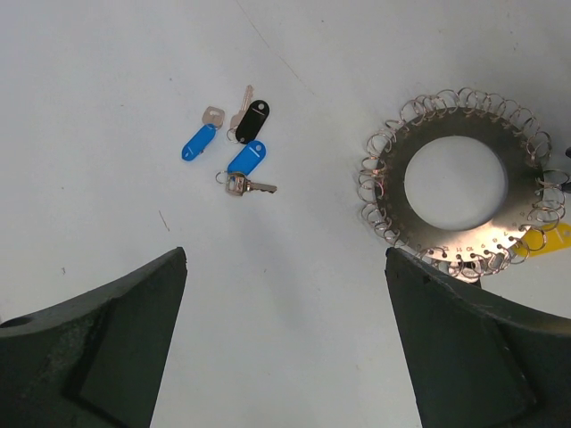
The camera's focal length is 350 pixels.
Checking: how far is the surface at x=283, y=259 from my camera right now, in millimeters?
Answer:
340 mm
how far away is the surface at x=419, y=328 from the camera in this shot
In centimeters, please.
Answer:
11.3 cm
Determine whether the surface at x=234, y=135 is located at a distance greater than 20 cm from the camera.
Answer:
Yes
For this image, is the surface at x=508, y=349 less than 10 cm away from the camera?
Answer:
Yes
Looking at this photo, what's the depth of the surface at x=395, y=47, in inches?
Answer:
13.1 in
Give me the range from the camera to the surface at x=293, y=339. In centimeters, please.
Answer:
33.1 cm
